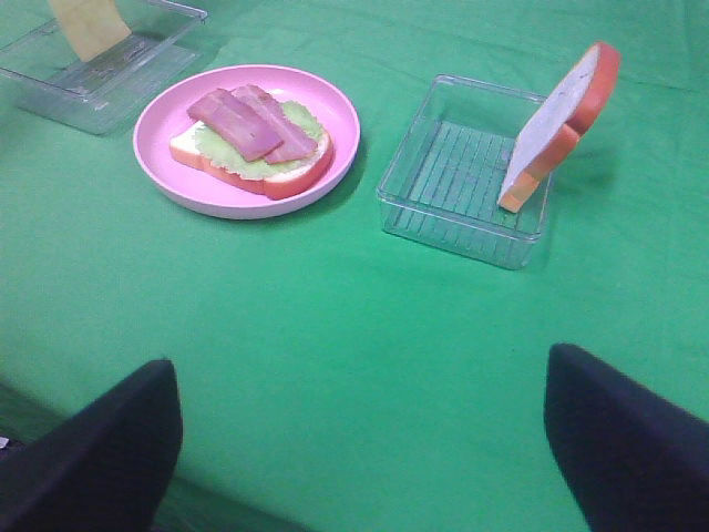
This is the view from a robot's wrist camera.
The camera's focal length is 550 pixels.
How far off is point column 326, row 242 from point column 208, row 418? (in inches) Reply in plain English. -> distance from point column 208, row 418 to point column 326, row 242 is roughly 6.7 inches
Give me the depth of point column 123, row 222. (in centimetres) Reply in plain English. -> Seen from the camera, point column 123, row 222 lies at a depth of 47.5 centimetres.
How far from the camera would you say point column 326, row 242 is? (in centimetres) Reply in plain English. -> The camera sees point column 326, row 242 at a depth of 46.8 centimetres.
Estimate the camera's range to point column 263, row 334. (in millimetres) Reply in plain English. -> The depth of point column 263, row 334 is 407 millimetres.
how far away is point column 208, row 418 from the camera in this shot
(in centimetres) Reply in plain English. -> From the viewpoint of this photo, point column 208, row 418 is 36.6 centimetres away.
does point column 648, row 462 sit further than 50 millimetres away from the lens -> Yes
